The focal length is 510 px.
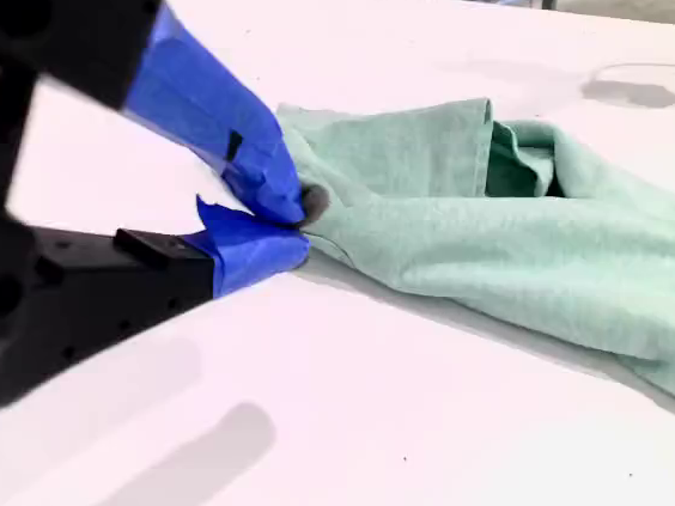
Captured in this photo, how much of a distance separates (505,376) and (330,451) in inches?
2.02

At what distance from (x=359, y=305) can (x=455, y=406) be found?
0.048 meters

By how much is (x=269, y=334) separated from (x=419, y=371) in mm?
47

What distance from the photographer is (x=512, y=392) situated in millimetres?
134

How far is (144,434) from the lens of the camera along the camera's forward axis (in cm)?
13.3

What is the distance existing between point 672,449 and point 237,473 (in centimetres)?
9.9

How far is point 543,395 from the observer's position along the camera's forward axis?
0.133m

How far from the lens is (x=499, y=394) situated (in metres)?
0.134

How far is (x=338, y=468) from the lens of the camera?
12.1 cm

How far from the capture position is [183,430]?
13.3cm

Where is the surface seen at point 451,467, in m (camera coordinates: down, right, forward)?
(0.054, 0.026, 0.119)

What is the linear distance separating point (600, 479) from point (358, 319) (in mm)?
76

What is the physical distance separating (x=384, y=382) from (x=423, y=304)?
3.5 centimetres

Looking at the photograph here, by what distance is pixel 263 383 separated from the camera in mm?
143

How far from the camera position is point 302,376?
0.144m

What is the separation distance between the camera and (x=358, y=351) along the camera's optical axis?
15.0 centimetres

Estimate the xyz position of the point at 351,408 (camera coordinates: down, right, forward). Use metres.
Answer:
(0.044, 0.004, 0.134)

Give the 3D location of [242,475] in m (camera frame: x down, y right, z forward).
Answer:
(0.056, -0.022, 0.121)

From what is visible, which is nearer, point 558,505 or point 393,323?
point 558,505
